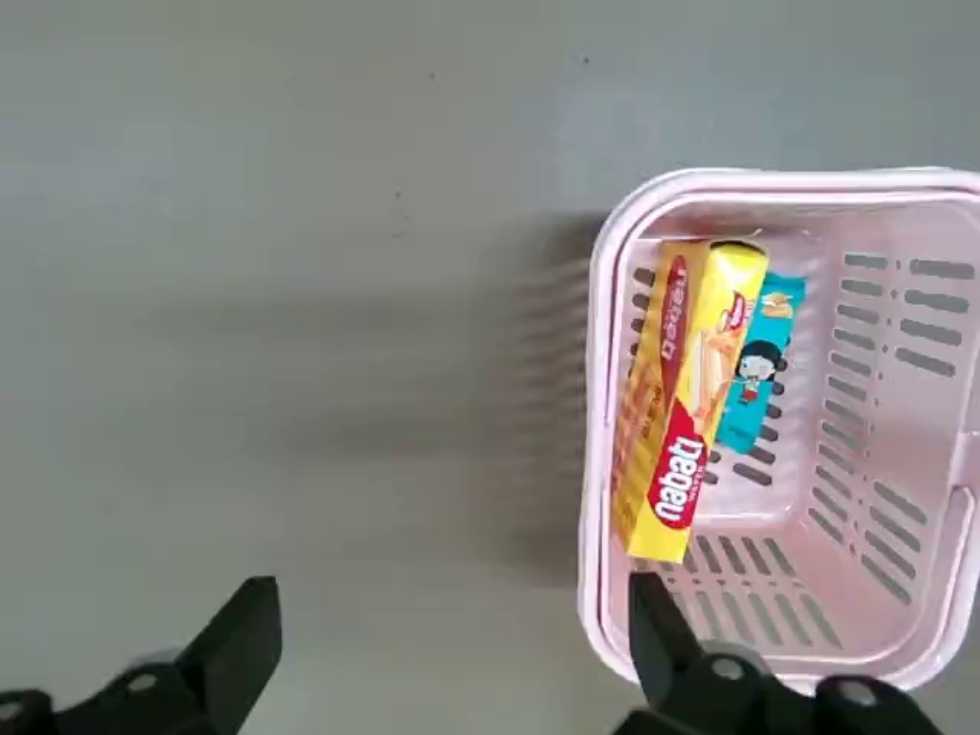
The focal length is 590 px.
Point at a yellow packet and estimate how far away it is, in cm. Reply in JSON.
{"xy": [709, 279], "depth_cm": 32.8}
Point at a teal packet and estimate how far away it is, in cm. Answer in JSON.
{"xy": [781, 297], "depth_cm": 39.0}
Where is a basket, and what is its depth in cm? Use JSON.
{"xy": [832, 562], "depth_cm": 39.8}
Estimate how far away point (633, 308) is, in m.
0.430
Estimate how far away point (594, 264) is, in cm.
27.9
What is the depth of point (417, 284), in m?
0.435
